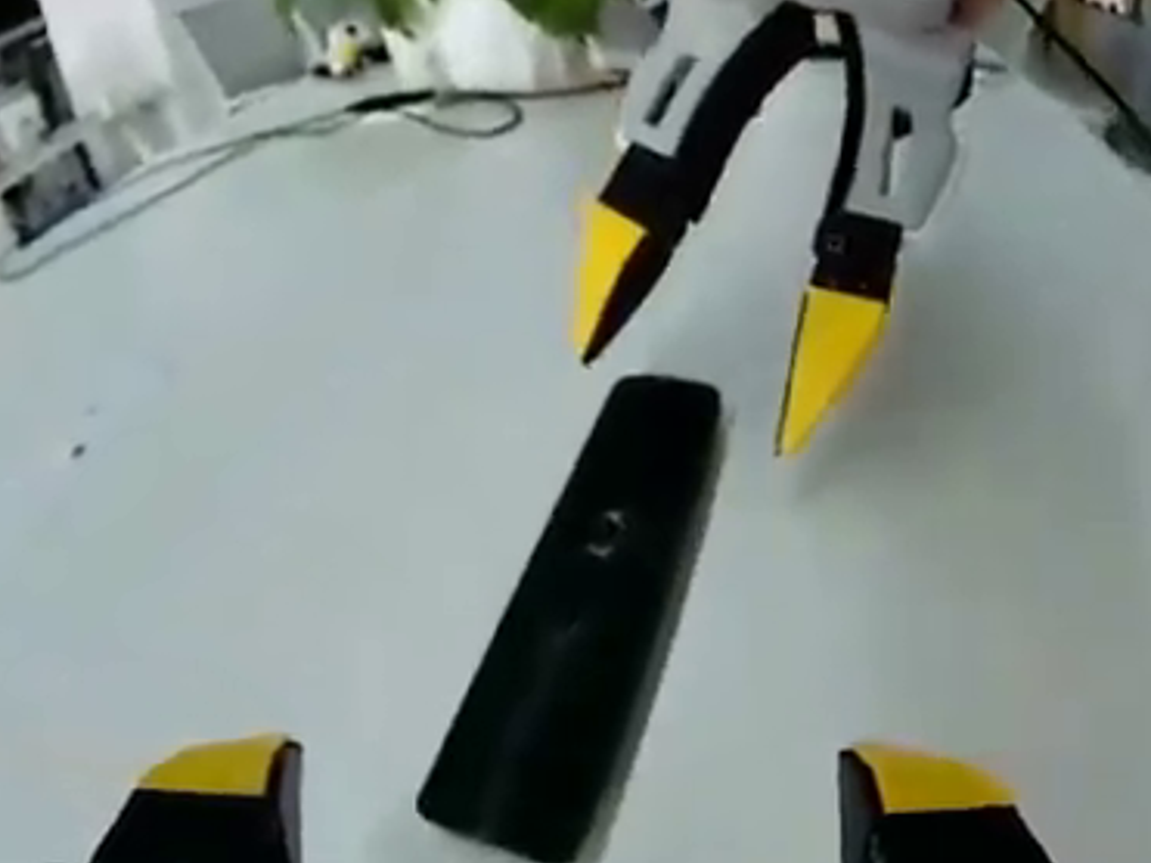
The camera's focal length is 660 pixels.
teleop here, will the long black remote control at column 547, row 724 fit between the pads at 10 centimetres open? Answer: Yes
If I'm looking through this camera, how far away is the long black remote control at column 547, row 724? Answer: It's roughly 13.4 centimetres from the lens.
